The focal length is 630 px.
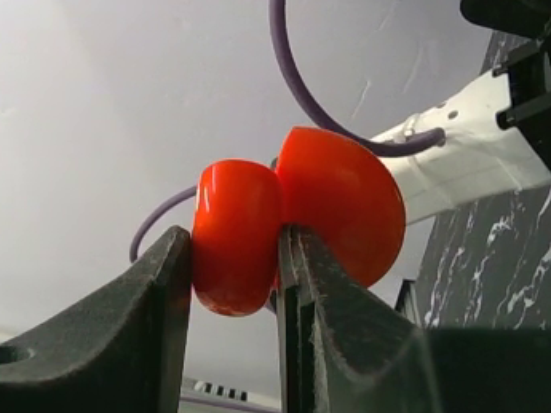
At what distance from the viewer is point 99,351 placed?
0.240 feet

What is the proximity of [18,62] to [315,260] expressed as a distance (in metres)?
0.92

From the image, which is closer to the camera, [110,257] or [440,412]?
[440,412]

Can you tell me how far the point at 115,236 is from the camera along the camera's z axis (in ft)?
3.32

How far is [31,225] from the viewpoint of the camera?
3.345 ft

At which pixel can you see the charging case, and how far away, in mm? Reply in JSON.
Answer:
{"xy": [294, 209], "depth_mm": 145}

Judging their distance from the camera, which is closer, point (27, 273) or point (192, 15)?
point (192, 15)

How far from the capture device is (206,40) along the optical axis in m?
0.88

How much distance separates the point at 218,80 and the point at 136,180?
20.7 centimetres

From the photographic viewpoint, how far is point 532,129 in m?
0.33

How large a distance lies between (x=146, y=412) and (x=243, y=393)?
1.06 meters

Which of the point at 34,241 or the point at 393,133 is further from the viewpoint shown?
the point at 34,241

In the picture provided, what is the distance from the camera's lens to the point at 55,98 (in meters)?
0.94

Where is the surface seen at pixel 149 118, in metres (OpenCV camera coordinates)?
(-0.188, -0.132, 0.931)

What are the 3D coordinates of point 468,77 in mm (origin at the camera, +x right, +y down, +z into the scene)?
(266, -178, 856)

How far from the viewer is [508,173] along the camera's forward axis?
35.7 cm

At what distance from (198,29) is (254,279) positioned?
79.0 centimetres

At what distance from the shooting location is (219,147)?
3.072 feet
